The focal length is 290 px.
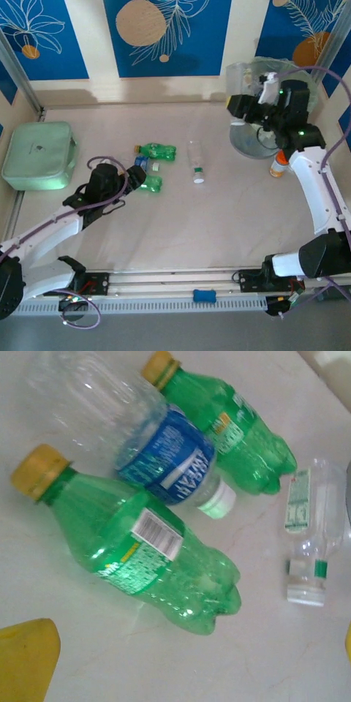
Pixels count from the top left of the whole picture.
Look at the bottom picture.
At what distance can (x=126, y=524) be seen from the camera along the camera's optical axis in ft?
0.522

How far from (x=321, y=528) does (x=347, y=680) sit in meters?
0.231

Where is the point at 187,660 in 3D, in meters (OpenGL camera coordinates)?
(0.010, -0.109, -0.233)

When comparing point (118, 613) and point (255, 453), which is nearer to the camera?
point (118, 613)

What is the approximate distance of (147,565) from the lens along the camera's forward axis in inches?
6.49

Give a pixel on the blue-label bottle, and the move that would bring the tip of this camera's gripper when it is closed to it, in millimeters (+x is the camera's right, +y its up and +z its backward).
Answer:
(160, 453), offset (-18, 81, -92)

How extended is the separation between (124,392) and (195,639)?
19.5 centimetres

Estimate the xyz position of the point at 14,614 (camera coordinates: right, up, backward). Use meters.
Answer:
(-0.094, -0.051, -0.174)

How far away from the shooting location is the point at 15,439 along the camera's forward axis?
0.190m

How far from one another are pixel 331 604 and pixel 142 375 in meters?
0.357

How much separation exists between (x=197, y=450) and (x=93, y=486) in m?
0.074

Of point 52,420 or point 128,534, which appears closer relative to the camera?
point 128,534

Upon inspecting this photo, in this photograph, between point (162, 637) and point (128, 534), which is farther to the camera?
point (162, 637)

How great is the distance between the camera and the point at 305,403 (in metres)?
0.429

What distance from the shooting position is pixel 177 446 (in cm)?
18.8

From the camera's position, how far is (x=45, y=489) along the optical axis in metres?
0.158

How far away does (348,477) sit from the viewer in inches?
18.30

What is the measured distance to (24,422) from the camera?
19.5 centimetres
